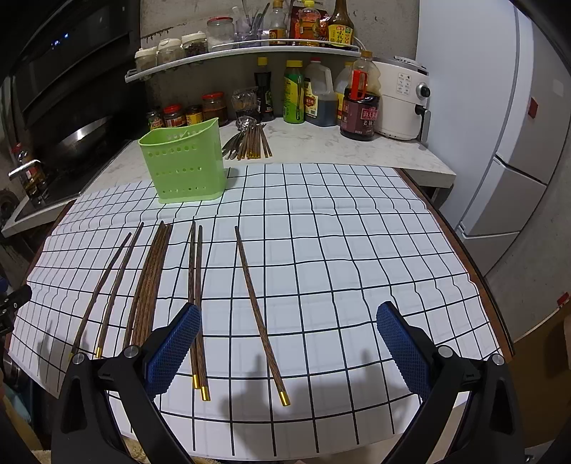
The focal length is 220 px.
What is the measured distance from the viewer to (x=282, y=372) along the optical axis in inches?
7.75

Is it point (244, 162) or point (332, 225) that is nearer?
point (332, 225)

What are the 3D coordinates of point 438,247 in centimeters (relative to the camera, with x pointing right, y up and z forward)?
(25.5, -0.7, 31.3)

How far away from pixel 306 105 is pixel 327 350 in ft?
2.55

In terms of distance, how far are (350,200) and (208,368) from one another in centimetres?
34.6

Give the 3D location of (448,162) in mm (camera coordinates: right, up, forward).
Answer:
(546, 275, 565)

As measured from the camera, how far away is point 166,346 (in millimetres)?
71

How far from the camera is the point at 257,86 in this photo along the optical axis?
633 millimetres

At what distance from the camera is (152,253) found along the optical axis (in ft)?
0.97

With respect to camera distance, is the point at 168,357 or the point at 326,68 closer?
the point at 168,357

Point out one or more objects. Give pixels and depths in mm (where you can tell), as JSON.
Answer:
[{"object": "single chopstick", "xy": [257, 311], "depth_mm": 240}, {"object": "fridge", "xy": [518, 142]}, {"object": "white appliance", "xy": [403, 100], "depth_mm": 529}]

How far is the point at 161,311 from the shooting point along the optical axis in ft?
0.77

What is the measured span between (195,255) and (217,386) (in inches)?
7.25

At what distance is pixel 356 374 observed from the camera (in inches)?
7.56

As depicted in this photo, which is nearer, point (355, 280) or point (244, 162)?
point (355, 280)

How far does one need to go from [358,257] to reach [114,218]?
1.547 feet

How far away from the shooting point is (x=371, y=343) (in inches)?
8.44

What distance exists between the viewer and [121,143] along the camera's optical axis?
0.67m
